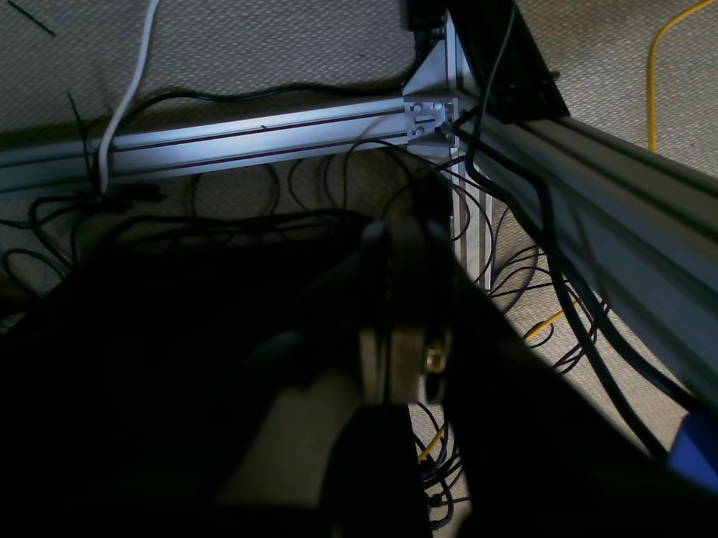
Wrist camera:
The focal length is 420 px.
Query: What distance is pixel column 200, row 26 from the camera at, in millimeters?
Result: 546 millimeters from the camera.
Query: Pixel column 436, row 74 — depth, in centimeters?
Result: The depth is 52.9 centimeters.
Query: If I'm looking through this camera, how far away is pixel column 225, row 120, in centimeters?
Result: 56.9 centimeters.
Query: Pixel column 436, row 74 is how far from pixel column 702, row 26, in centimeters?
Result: I get 41.7 centimeters.
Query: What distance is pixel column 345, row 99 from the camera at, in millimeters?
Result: The camera is 572 millimeters from pixel column 345, row 99.
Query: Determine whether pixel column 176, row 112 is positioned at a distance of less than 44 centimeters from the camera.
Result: No.
